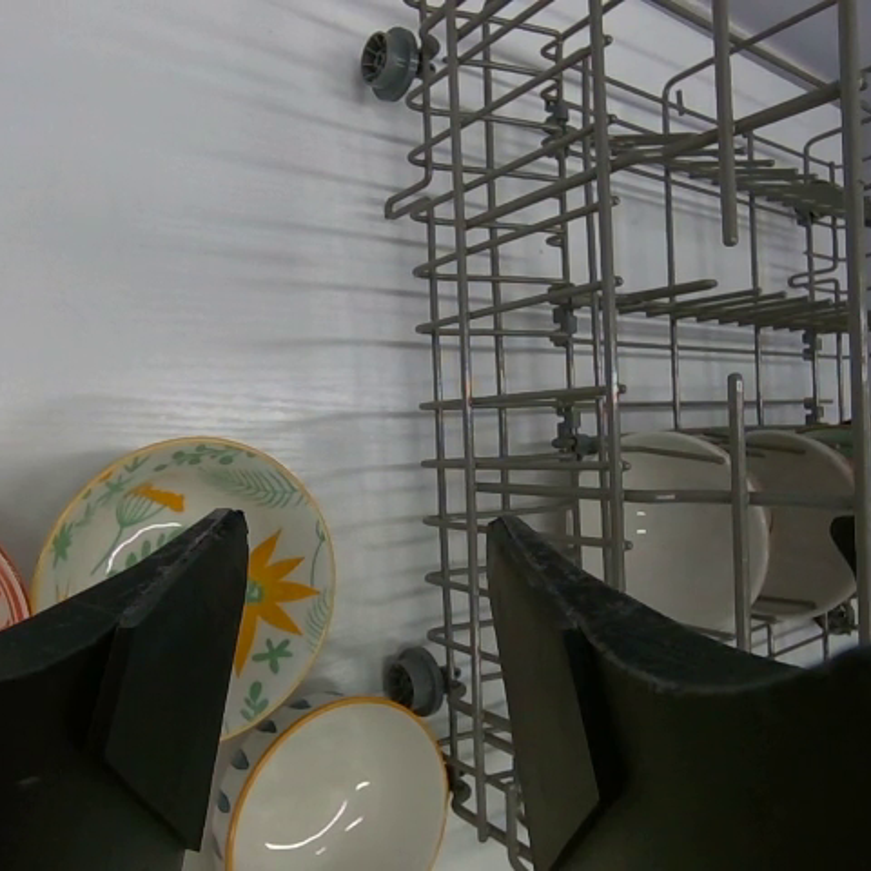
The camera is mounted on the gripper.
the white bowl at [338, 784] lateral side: Left
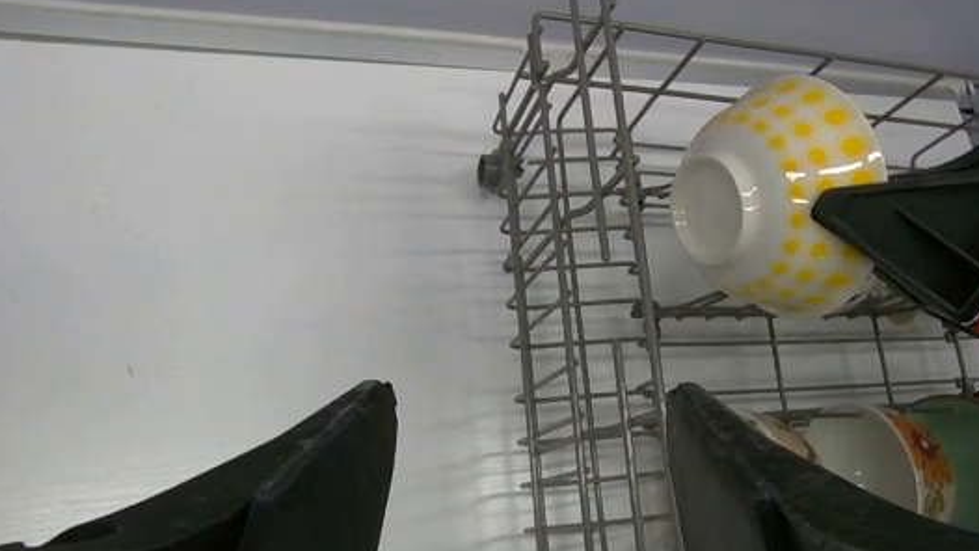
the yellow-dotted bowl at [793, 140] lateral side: Right
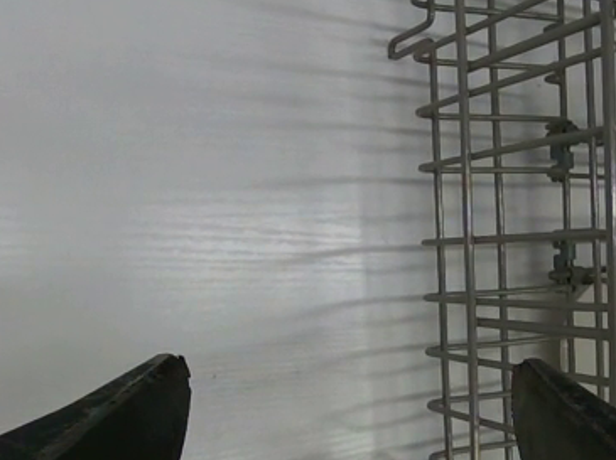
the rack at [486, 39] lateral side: Right
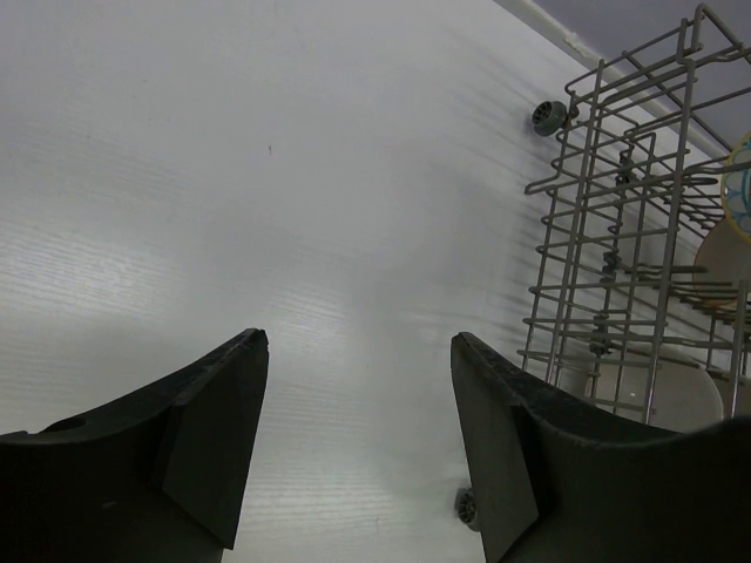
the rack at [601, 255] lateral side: Right
